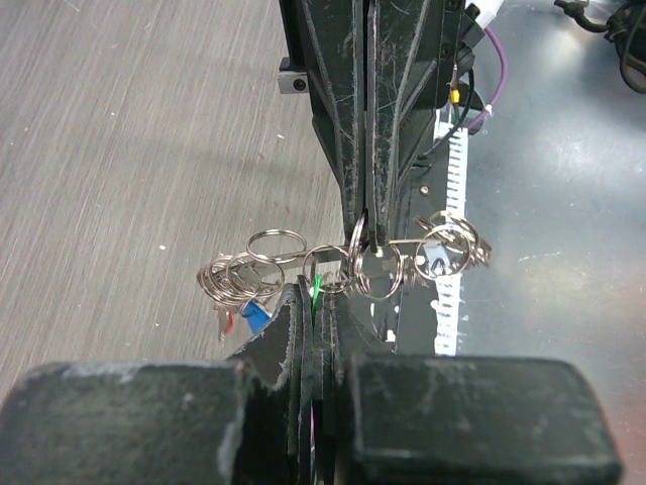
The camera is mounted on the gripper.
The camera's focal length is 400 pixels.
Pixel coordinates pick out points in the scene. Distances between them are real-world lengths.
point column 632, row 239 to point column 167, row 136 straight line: 585 millimeters
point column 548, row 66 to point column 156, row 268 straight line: 586 millimeters
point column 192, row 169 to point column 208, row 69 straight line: 137 millimeters
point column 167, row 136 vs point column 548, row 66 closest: point column 167, row 136
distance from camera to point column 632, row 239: 496 millimeters
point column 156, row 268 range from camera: 411 millimeters
